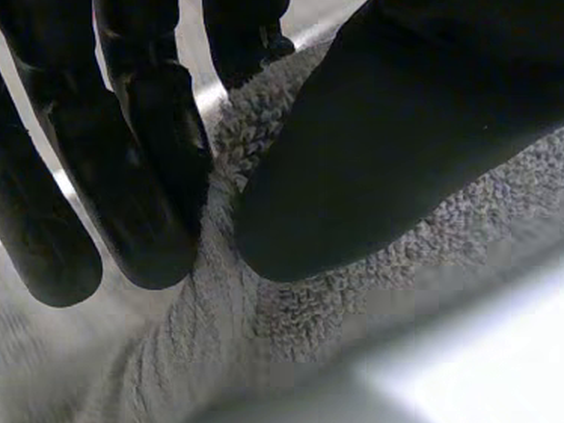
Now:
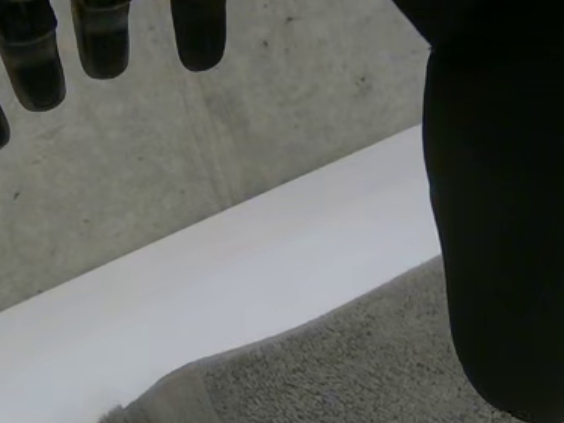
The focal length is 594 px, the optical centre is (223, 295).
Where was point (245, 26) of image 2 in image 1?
out of view
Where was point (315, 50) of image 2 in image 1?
out of view
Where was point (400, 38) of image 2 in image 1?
out of view
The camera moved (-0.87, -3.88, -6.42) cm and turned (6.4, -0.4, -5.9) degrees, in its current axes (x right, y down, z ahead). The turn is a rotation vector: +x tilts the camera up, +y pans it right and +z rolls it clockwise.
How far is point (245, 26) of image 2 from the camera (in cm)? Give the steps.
Same point in image 1: out of view, so can't triangulate
Depth by eye ≈ 63.1 cm
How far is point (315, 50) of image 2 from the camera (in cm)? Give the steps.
Same point in image 1: out of view, so can't triangulate
Depth by eye ≈ 67.2 cm
